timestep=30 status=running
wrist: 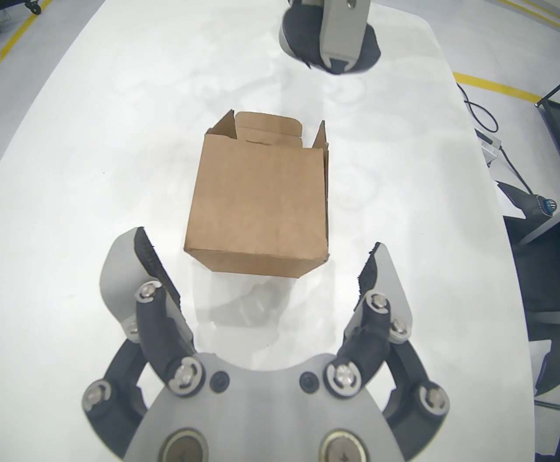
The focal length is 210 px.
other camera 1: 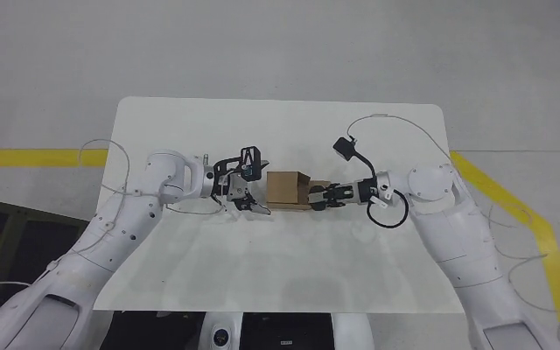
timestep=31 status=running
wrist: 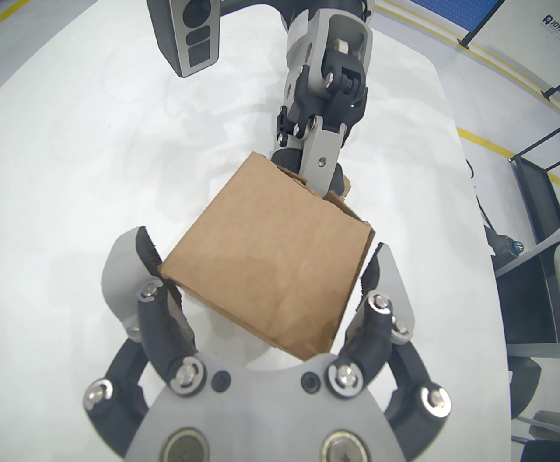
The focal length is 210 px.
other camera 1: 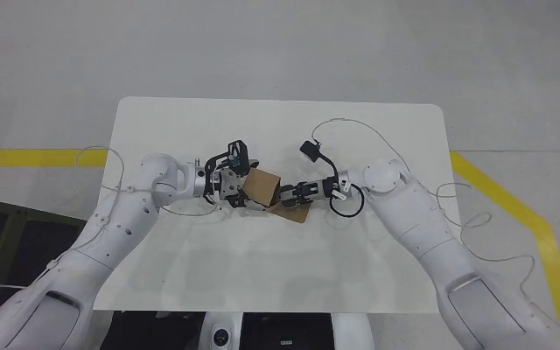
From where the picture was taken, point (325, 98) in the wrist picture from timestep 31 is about 12.2 centimeters away.
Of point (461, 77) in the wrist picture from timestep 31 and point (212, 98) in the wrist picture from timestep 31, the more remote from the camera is point (461, 77) in the wrist picture from timestep 31.
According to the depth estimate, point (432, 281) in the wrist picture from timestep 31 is 21.6 centimeters from the camera.
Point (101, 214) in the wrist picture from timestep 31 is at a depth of 16.1 centimeters.
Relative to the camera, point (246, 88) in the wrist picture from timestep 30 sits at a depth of 26.1 centimeters.
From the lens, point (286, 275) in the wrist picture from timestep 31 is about 9.8 centimeters away.
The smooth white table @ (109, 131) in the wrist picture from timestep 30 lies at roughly 22.5 centimeters from the camera.
